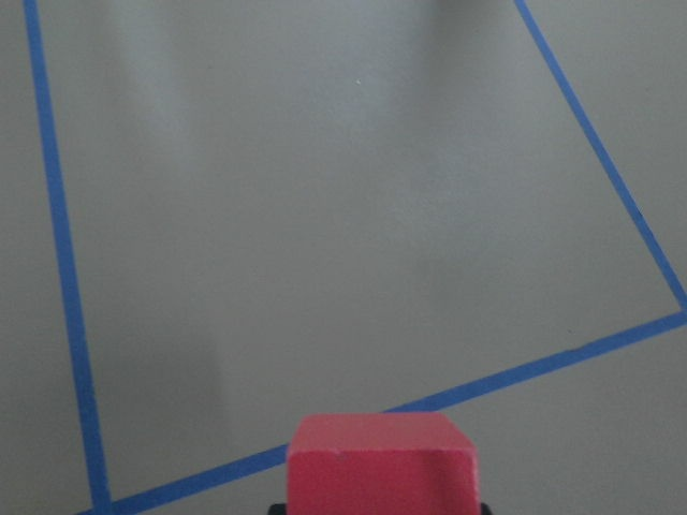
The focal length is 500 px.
distance the point at (x=337, y=70) and the point at (x=355, y=494)
Options: 33 centimeters | 23 centimeters | 49 centimeters
33 centimeters
Is it the point at (x=361, y=162) or the point at (x=26, y=439) that's farther from the camera?
Options: the point at (x=26, y=439) | the point at (x=361, y=162)
the point at (x=361, y=162)
How far back from the lens is the point at (x=337, y=70)?
Options: 39 centimeters | 19 centimeters | 79 centimeters
39 centimeters
Can you tell me whether the point at (x=161, y=348) or the point at (x=355, y=494) is closer to the camera?
Options: the point at (x=355, y=494) | the point at (x=161, y=348)
the point at (x=355, y=494)
Say the depth of the point at (x=593, y=177).
Options: 18 centimeters | 175 centimeters | 82 centimeters | 38 centimeters
38 centimeters
what is distance of the point at (x=294, y=334) to the camera
Options: 60 centimeters | 113 centimeters | 32 centimeters
32 centimeters
